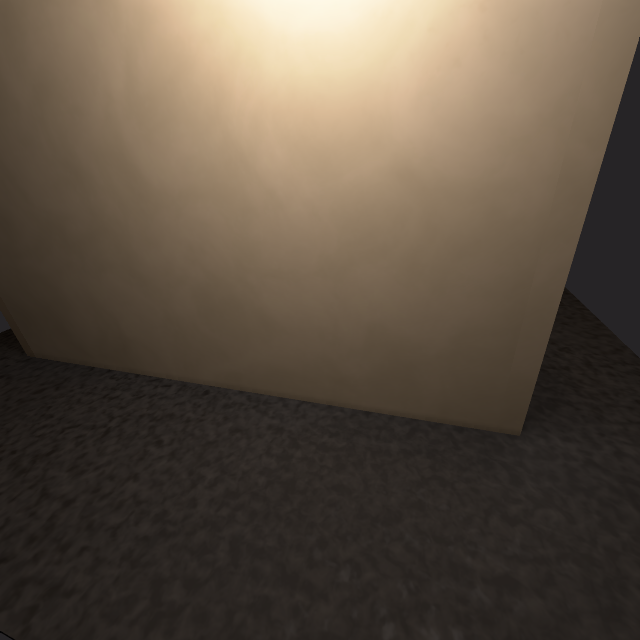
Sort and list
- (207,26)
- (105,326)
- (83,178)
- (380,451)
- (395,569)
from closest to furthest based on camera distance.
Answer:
(395,569) < (207,26) < (380,451) < (83,178) < (105,326)

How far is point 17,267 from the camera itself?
6.433 ft

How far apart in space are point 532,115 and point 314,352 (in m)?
1.194

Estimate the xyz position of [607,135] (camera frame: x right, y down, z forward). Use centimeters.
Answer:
(82.0, -52.6, 87.4)

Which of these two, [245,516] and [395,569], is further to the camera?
[245,516]

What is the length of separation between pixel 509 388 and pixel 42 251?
260.9cm

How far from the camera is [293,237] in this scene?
1.301m

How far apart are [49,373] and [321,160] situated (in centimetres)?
239.5

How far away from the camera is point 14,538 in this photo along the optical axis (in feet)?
3.794

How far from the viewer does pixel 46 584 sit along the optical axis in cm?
101.4

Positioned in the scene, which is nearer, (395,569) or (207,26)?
(395,569)

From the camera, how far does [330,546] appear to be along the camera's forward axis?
3.451 ft

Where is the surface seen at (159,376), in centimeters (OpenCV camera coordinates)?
(-106.1, 37.3, 202.4)

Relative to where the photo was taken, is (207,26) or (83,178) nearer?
(207,26)

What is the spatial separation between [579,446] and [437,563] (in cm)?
85.6

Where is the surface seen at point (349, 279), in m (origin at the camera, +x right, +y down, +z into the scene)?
(0.126, -0.173, 1.309)

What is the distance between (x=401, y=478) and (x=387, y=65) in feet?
4.852

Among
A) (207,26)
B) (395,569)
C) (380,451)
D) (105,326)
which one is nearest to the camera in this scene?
(395,569)

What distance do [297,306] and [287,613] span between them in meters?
1.078

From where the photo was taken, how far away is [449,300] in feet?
4.004

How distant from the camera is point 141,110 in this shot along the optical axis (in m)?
1.253

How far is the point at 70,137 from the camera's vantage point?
1.412m

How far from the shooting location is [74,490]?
51.98 inches
